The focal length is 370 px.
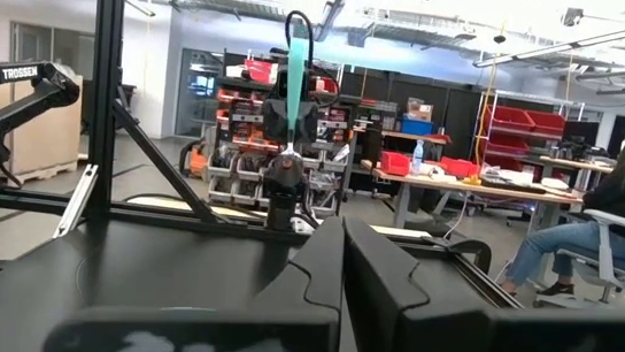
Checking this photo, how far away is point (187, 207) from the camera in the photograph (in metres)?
0.81

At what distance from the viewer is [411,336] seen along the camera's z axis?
0.06 meters

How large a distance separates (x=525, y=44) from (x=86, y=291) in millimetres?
5490

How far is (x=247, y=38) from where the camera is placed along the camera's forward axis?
493.9 centimetres

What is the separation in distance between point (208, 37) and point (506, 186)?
13.371ft

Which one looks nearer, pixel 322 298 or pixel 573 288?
pixel 322 298

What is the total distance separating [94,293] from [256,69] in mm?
2098

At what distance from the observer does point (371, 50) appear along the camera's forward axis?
4892 millimetres

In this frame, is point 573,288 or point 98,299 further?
point 573,288

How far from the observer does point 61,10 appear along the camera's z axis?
14.382ft

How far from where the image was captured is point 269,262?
0.64 m

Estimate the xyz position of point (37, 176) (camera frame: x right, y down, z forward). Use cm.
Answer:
(-237.6, 0.6, 311.6)

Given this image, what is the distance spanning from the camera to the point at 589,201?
204.1 centimetres

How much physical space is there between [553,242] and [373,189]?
188.6 cm

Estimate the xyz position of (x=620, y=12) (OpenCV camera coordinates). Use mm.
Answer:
(3237, -1720, 3918)

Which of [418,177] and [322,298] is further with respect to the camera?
[418,177]

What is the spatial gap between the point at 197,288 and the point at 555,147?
3.98 meters

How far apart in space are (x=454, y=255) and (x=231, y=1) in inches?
189.45

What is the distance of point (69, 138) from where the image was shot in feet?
11.36

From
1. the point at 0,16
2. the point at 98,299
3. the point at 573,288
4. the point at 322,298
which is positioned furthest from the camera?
the point at 0,16

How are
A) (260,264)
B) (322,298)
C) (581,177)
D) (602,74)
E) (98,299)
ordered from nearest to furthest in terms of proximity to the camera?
(322,298), (98,299), (260,264), (581,177), (602,74)

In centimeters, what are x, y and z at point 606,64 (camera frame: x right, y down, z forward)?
(378.0, -143.0, 481.4)

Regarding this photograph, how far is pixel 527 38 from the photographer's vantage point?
462.7cm
